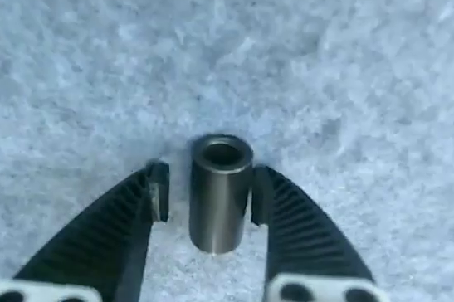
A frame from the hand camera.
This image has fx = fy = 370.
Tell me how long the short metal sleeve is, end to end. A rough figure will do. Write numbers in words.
Four centimetres.
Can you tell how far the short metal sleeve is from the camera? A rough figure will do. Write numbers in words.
Eleven centimetres.
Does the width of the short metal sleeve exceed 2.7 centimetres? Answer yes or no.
No.
